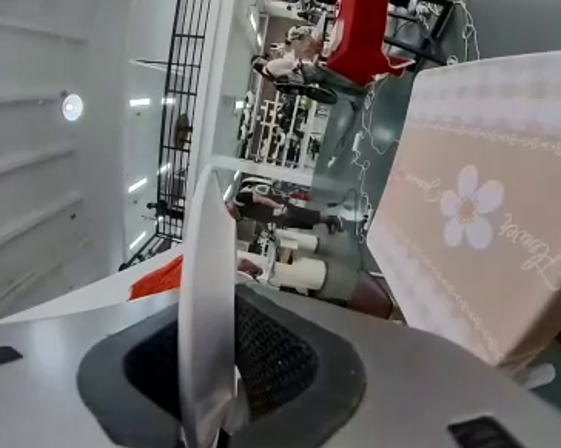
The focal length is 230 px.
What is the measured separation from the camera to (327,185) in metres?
3.883

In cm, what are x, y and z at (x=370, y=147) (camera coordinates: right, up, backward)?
(99.4, 79.0, -243.3)

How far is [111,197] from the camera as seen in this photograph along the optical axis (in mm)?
5192

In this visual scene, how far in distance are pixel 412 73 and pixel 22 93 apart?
6.132 metres

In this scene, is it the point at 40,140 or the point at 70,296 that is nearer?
the point at 70,296

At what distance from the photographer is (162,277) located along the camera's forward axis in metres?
0.132

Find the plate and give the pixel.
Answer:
[208,233]

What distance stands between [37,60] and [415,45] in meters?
6.102

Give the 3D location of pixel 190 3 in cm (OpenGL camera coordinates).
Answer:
(-165.5, 446.1, -321.1)

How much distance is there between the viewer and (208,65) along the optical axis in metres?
3.727

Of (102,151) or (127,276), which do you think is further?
(102,151)

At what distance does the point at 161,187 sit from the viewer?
532.6 cm

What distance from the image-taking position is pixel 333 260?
2.991m

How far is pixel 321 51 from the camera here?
148.6cm

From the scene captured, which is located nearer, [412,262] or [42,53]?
[412,262]

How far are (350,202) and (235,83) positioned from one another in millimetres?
4026

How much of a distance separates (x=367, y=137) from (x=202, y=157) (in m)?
3.450

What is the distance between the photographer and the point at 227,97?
4588mm
